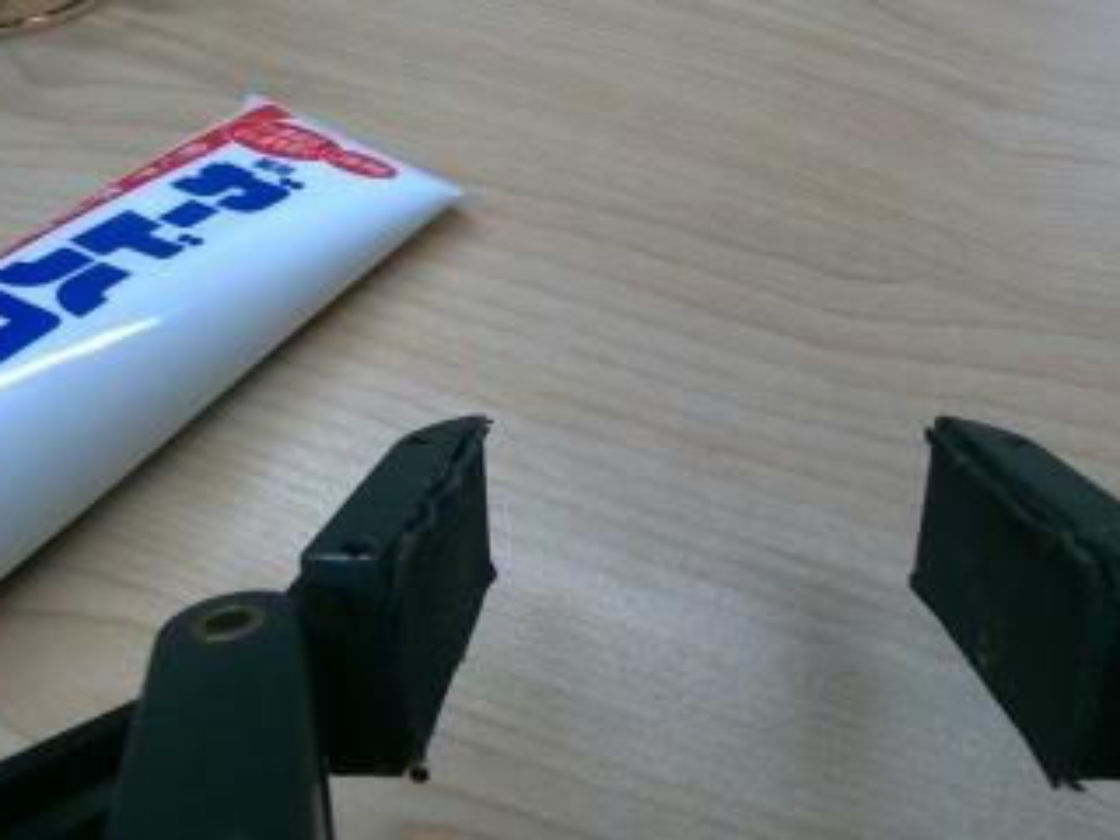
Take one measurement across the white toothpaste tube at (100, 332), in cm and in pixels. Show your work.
True size ≈ 4.0 cm
Opposite edges: (25, 241), (177, 424)
Apparent size = √((177 - 25)² + (424 - 241)²) = 238 px
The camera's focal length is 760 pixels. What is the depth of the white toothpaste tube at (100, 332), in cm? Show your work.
Depth = focal length · true size / apparent size = 760 · 4.0 / 238 = 12.8 cm
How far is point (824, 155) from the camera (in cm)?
18.0
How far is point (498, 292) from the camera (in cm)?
16.1
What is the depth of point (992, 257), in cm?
16.5
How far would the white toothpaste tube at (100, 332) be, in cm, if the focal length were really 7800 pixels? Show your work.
Depth = focal length · true size / apparent size = 7800 · 4.0 / 238 = 131.1 cm
